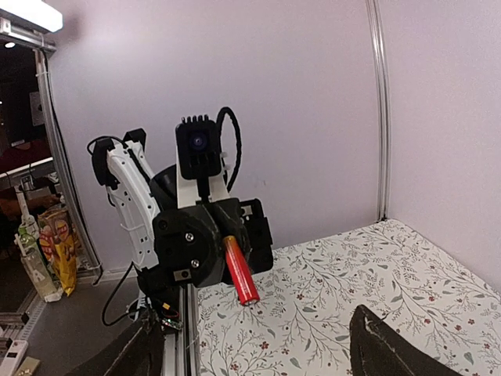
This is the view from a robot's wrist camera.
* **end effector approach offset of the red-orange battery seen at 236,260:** 4.8cm
